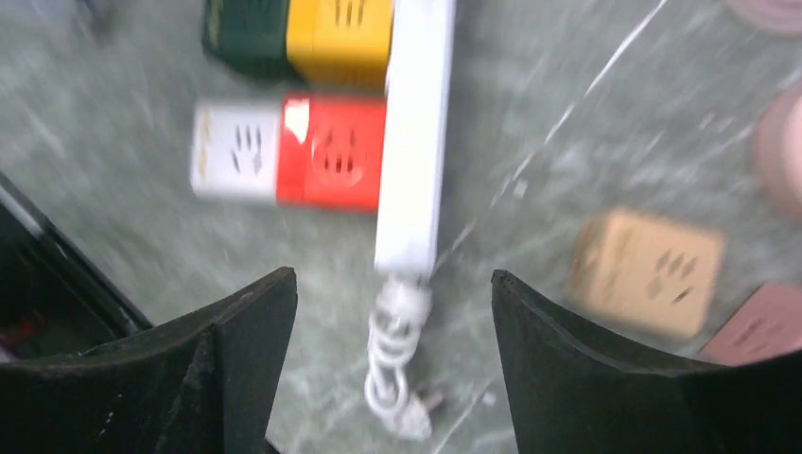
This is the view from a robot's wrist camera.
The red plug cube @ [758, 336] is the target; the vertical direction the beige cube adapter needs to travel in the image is down.
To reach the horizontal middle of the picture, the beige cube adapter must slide left.
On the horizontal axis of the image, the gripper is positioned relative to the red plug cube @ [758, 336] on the left.
